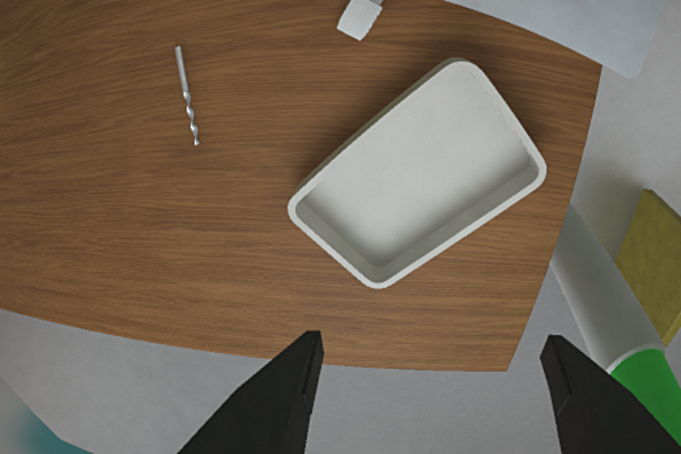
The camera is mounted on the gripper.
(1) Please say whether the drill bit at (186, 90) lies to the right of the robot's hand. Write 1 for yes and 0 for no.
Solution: 0
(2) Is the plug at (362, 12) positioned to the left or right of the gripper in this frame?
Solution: Left, I think.
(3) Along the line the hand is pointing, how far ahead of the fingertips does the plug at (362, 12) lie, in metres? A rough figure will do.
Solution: Still 0.15 m.
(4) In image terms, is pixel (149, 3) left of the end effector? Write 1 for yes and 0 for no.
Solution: 1
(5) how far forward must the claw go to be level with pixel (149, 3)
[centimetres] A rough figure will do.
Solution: About 15 cm, forward only.
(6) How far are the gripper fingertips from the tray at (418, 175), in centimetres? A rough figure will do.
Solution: 15 cm.
